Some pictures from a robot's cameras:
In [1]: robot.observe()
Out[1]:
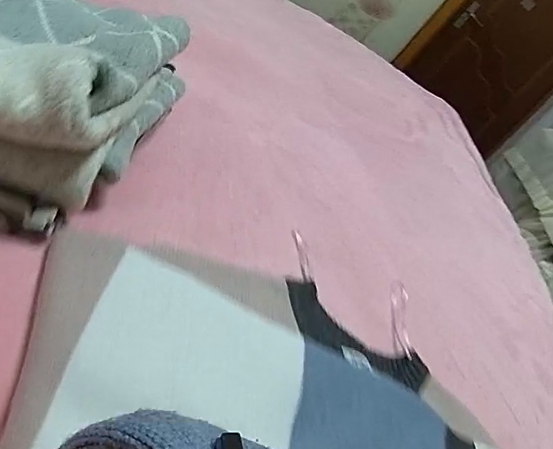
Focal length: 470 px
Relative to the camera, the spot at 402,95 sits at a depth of 1233 millimetres.
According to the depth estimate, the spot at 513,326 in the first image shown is 657 millimetres from the camera.
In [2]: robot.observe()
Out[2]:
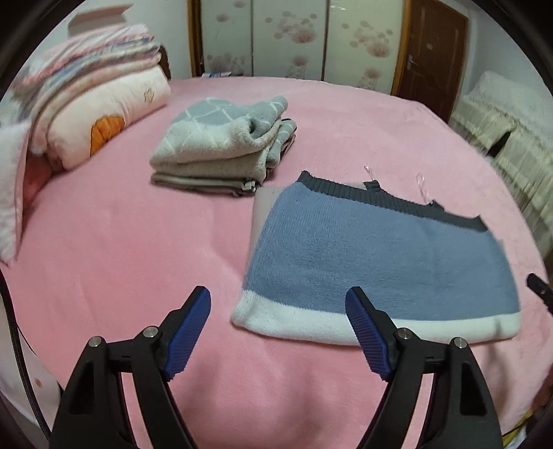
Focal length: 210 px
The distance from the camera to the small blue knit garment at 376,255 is 231 millimetres.
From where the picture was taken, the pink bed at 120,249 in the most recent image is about 259 millimetres away.
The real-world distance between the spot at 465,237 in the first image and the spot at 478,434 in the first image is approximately 399 millimetres.
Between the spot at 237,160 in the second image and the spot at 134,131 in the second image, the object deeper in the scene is the spot at 134,131 in the second image.
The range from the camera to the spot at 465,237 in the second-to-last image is 759 millimetres.
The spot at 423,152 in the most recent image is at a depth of 473 millimetres.
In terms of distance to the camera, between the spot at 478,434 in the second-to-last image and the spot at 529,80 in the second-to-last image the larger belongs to the spot at 529,80 in the second-to-last image.
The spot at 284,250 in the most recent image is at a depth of 233 millimetres.
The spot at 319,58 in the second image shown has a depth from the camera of 1456 millimetres.
